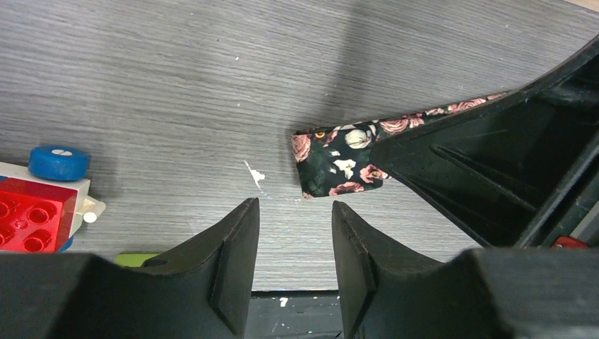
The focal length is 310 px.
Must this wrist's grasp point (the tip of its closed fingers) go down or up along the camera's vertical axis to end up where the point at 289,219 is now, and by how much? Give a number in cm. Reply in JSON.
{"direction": "down", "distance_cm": 2.0}

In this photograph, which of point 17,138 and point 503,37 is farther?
point 503,37

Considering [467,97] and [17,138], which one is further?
[467,97]

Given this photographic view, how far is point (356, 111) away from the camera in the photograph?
23.5 centimetres

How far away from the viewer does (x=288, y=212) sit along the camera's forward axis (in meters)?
0.243

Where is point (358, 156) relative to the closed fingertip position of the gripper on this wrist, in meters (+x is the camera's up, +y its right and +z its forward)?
(0.027, 0.040, 0.047)

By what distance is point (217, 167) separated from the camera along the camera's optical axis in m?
0.218

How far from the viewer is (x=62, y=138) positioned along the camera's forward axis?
186 millimetres

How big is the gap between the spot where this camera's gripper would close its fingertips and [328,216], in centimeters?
11.0

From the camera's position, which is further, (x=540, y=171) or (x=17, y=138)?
(x=17, y=138)

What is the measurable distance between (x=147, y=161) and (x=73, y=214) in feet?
0.172

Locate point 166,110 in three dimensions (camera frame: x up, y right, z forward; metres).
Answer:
(0.040, -0.087, 0.198)

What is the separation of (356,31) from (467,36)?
0.098 metres

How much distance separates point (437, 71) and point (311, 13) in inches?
4.48

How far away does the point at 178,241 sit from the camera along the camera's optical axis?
0.736 ft

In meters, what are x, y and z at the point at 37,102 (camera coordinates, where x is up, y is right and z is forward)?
(0.041, -0.155, 0.178)

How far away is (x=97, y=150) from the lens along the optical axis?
19.3 centimetres

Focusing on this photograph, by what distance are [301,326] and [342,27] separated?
0.253 meters

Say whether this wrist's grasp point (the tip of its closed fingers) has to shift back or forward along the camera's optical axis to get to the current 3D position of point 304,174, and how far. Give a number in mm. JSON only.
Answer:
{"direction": "forward", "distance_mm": 57}

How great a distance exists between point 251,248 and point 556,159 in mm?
118

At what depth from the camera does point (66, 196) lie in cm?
16.1

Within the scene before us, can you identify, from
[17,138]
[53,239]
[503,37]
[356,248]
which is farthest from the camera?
[503,37]

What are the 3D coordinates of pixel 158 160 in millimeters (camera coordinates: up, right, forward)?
(7, -95, 205)

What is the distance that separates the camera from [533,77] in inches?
10.75

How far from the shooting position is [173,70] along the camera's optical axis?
0.634 ft

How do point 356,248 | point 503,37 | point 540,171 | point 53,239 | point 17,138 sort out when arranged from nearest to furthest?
1. point 356,248
2. point 540,171
3. point 53,239
4. point 17,138
5. point 503,37

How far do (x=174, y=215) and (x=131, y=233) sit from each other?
3.1 cm
